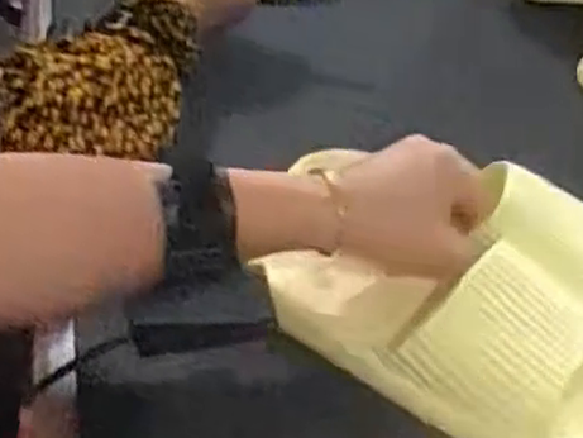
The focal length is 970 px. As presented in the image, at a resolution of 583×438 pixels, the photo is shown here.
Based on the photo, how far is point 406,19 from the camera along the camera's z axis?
0.867 metres

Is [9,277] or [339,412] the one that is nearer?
[9,277]

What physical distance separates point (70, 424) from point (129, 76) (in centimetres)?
26.0

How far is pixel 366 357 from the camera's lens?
1.683ft

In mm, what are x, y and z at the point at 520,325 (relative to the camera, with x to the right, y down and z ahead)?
(123, 57, 510)

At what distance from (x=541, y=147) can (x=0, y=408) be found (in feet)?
1.728

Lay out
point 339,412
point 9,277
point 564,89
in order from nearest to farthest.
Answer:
point 9,277 < point 339,412 < point 564,89

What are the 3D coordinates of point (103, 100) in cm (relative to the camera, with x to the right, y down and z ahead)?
(-11.7, -7.3, 62.6)

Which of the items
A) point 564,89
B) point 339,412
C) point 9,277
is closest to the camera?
point 9,277

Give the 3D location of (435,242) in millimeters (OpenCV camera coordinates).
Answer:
(80, 13, 534)

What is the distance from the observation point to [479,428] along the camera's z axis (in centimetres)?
49.2

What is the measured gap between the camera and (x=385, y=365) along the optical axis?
0.507 metres

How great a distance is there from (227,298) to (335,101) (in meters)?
0.365

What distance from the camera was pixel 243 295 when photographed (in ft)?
1.558

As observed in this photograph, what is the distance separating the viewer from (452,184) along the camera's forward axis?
525mm

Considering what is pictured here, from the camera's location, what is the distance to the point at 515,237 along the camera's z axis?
536 mm

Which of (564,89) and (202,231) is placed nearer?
(202,231)

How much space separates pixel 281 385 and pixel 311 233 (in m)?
0.084

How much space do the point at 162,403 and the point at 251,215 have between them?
0.107 m

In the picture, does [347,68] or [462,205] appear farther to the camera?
[347,68]

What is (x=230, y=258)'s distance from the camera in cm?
48.4

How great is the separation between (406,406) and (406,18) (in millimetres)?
460

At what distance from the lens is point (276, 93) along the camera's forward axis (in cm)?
82.1
